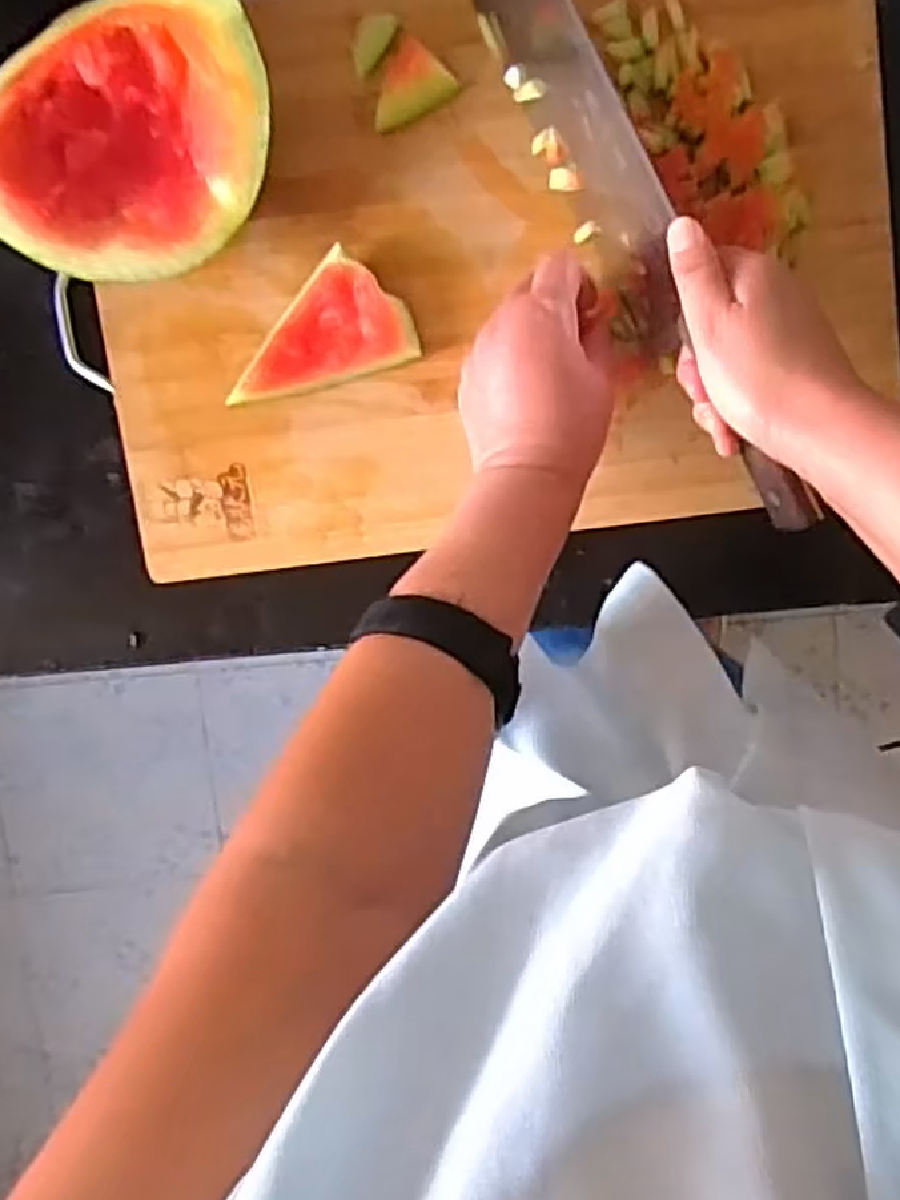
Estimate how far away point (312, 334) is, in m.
0.490
